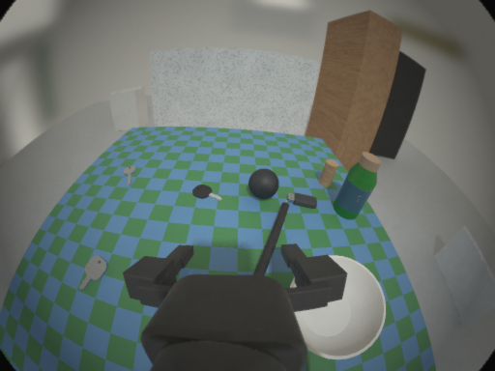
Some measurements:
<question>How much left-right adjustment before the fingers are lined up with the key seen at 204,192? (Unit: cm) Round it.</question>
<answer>Left by 5 cm</answer>
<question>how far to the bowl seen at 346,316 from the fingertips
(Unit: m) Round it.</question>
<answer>0.13 m</answer>
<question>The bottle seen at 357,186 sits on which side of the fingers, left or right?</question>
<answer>Right</answer>
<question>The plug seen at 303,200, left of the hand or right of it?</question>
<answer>Right</answer>
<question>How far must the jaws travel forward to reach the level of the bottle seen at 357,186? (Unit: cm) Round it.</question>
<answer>5 cm</answer>
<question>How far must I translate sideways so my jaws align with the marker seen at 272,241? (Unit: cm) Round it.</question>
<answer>Right by 4 cm</answer>
